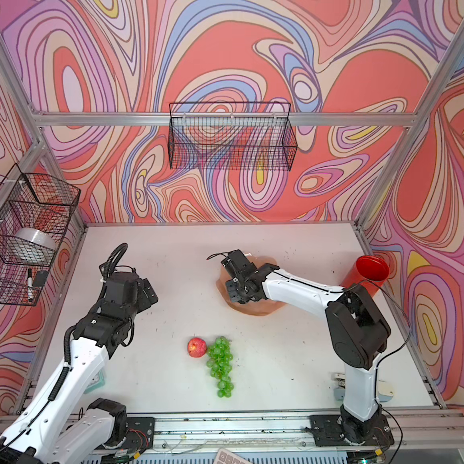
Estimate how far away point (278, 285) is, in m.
0.642
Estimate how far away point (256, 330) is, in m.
0.932
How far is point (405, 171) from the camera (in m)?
1.015
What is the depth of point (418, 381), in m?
0.843
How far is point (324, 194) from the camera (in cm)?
118.2
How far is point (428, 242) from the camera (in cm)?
89.6
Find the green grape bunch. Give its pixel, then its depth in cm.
(219, 353), 82.4 cm
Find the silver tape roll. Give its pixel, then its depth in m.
(30, 246), 0.712 m
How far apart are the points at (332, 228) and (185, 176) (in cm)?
66.9
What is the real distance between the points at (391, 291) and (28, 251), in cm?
119.4
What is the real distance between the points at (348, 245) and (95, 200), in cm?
103.5
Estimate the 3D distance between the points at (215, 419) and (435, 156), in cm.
98.5
